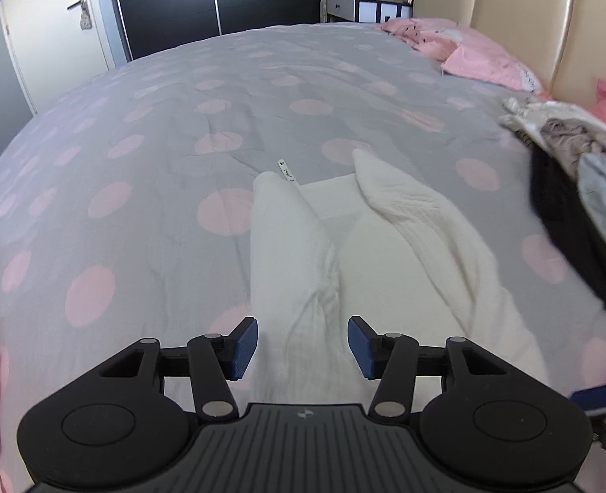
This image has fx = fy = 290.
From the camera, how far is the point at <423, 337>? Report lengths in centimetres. 21.3 centimetres
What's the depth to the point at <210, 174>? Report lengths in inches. 13.7 inches
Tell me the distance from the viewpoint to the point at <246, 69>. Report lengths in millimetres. 625 millimetres
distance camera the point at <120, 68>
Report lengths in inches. 34.9 inches
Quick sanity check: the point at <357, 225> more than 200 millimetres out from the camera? Yes
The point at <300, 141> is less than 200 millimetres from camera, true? No
